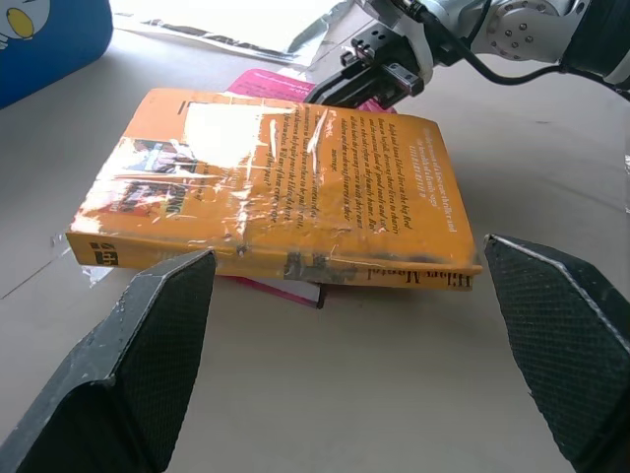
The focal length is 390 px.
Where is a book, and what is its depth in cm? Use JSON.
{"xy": [298, 191], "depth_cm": 22.2}
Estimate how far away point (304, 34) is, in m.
0.460
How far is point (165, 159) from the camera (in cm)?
22.8
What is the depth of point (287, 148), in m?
0.245
